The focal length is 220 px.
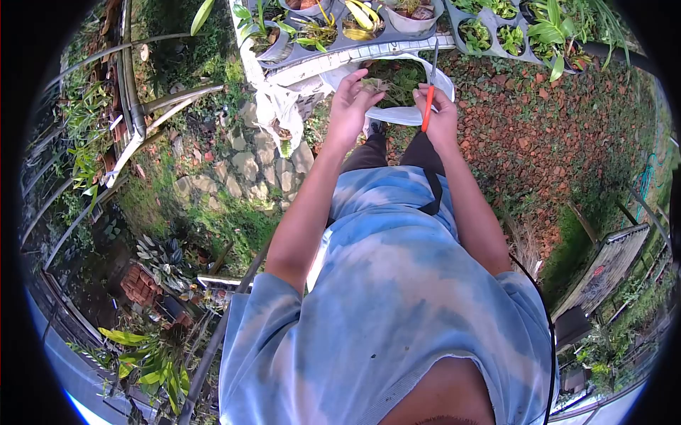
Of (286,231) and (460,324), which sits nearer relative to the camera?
(460,324)

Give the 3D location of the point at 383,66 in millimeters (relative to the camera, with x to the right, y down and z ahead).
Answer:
(129, -641, 757)

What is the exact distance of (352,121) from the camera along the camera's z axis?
333mm

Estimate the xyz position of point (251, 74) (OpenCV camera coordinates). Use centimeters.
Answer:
(-27.1, -38.1, 44.4)

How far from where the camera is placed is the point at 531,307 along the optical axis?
20.3cm

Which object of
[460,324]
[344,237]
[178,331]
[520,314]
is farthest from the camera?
[178,331]

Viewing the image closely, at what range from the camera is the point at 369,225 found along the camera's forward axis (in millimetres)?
337

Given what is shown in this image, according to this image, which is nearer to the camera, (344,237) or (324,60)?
(344,237)

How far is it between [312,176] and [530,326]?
400 millimetres

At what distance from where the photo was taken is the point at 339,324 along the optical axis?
200mm

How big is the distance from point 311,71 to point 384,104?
49.6 cm

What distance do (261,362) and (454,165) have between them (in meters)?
0.423

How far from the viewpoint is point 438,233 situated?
312 millimetres

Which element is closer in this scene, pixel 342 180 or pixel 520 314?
pixel 520 314

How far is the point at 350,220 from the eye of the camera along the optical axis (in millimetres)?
367

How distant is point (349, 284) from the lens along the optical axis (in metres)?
0.246

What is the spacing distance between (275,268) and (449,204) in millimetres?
359

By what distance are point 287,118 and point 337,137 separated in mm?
357

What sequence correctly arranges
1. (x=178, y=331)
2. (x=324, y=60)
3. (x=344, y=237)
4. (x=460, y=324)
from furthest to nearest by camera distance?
(x=178, y=331) > (x=324, y=60) > (x=344, y=237) > (x=460, y=324)

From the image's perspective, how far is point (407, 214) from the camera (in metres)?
0.334

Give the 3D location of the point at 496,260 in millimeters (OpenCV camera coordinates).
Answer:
(255, 76, 323)

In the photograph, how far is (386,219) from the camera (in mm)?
334

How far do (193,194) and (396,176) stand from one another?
6.167 feet
